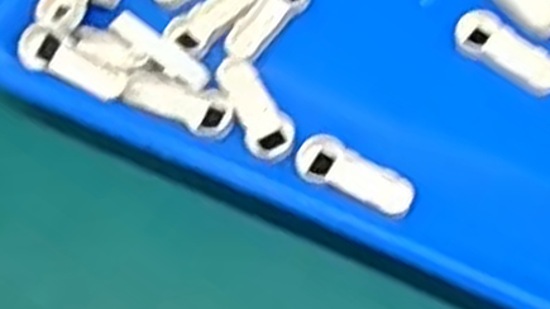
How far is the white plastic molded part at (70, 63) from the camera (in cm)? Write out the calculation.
Edges: (19, 39), (126, 84)
Physical size: about 5.0 cm
Size in the image = sqrt((126 - 19)^2 + (84 - 39)^2) = 116 px
Focal length: about 980 px
Distance from the camera = focal length * physical size / size in the image = 980 * 5.0 / 116 = 42.2 cm
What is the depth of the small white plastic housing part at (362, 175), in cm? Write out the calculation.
Edges: (297, 149), (413, 200)
Physical size: about 5.2 cm
Size in the image = sqrt((413 - 297)^2 + (200 - 149)^2) = 127 px
Distance from the camera = focal length * physical size / size in the image = 980 * 5.2 / 127 = 40.1 cm
